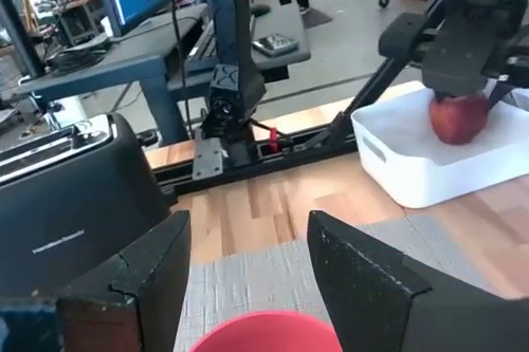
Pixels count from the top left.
- fingertips to the white bin at pixel <425, 171>, forward component along the approach axis only (millimetres)?
= 250
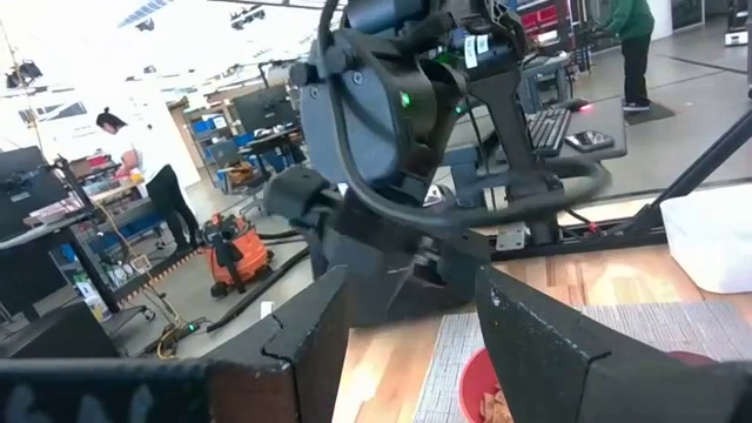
- fingertips to the bowl at pixel <478, 381>, forward component along the approach axis only (millimetres)?
= 217
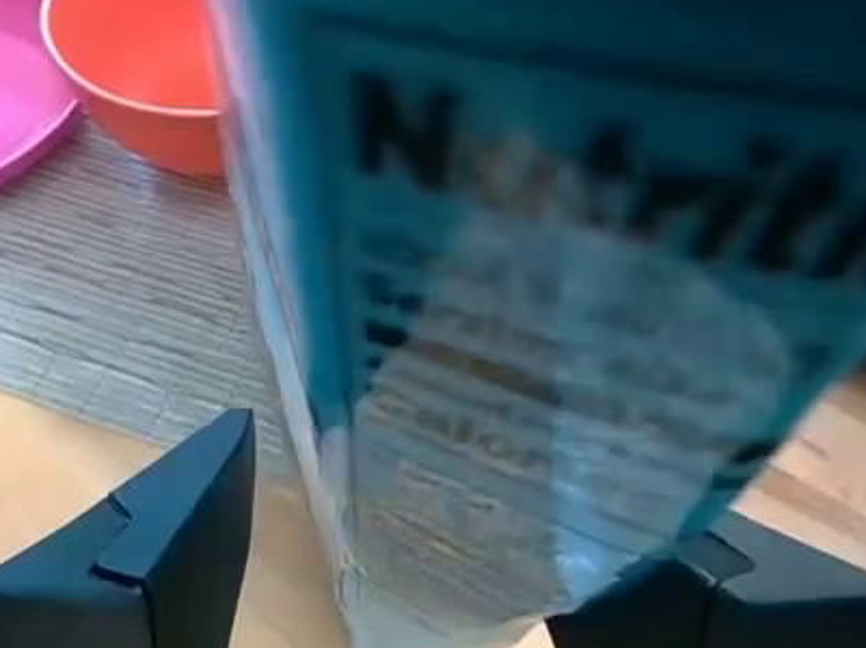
- fingertips to the small orange cup at pixel <128, 29>, forward component along the approach axis only (millimetres)?
= 304
